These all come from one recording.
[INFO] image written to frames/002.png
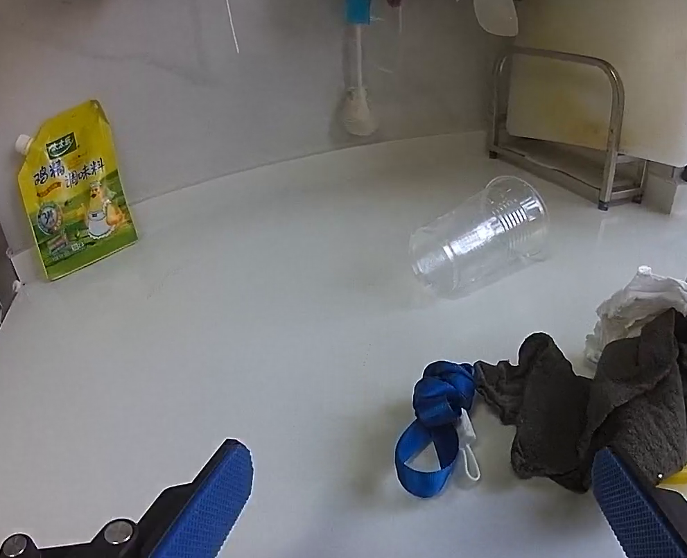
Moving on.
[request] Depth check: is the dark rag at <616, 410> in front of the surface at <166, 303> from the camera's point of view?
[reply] yep
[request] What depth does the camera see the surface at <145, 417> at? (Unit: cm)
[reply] From where the picture was taken, the surface at <145, 417> is about 23.0 cm away.
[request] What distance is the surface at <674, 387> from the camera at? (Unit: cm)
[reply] The z-distance from the camera to the surface at <674, 387> is 15.1 cm.
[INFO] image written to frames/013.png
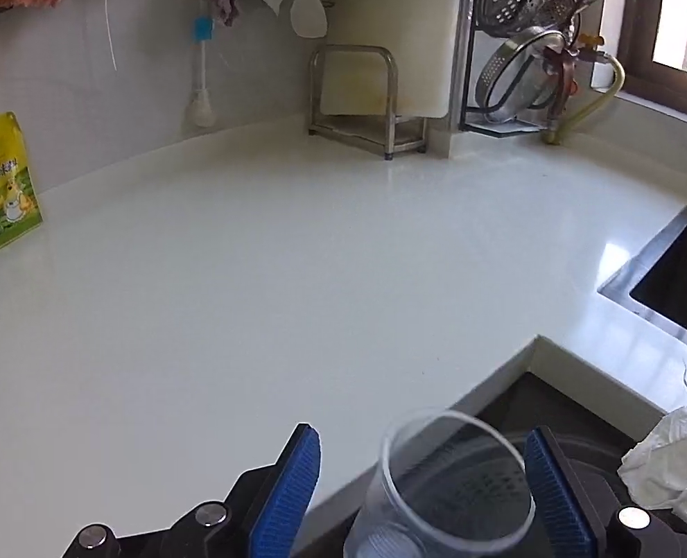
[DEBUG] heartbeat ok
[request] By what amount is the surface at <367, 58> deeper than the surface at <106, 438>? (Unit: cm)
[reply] The offset in depth of the surface at <367, 58> relative to the surface at <106, 438> is 36.7 cm.
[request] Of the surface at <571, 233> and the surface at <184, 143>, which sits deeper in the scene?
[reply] Of the surface at <571, 233> and the surface at <184, 143>, the camera is farther from the surface at <184, 143>.
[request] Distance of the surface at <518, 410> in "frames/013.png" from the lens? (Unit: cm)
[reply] Seen from the camera, the surface at <518, 410> in "frames/013.png" lies at a depth of 31.9 cm.
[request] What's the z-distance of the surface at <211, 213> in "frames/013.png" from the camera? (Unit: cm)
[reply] The distance from the camera to the surface at <211, 213> in "frames/013.png" is 47.4 cm.
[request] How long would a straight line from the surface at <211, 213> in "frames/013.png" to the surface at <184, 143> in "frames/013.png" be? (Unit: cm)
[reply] The vector from the surface at <211, 213> in "frames/013.png" to the surface at <184, 143> in "frames/013.png" has a length of 24.4 cm.
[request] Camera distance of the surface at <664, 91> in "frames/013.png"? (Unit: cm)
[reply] The z-distance from the camera to the surface at <664, 91> in "frames/013.png" is 63.8 cm.
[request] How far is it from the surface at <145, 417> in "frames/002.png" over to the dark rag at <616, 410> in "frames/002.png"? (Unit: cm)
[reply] The distance from the surface at <145, 417> in "frames/002.png" to the dark rag at <616, 410> in "frames/002.png" is 25.5 cm.
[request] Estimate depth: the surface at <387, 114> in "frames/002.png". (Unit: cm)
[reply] The camera is separated from the surface at <387, 114> in "frames/002.png" by 52.2 cm.
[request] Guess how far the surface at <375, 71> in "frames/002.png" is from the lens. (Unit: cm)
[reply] Along the camera's viewing axis, the surface at <375, 71> in "frames/002.png" is 48.8 cm out.
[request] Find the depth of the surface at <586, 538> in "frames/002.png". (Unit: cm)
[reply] Seen from the camera, the surface at <586, 538> in "frames/002.png" lies at a depth of 13.2 cm.
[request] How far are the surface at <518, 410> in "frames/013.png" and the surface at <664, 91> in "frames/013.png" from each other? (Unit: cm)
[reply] distance from the surface at <518, 410> in "frames/013.png" to the surface at <664, 91> in "frames/013.png" is roughly 79.2 cm
